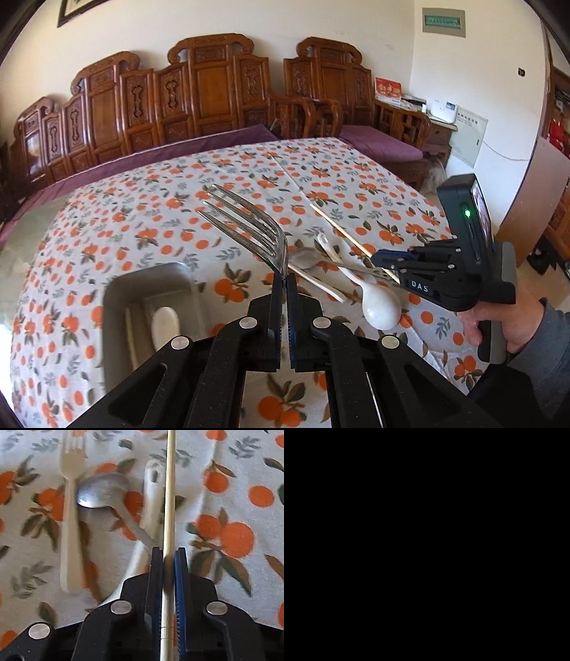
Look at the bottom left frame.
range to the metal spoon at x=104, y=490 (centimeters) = 20.6
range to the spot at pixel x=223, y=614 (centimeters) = 8.1
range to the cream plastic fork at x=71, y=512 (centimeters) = 19.6
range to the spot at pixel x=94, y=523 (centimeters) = 19.6
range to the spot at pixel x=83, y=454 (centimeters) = 23.9
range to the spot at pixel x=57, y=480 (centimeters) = 22.6
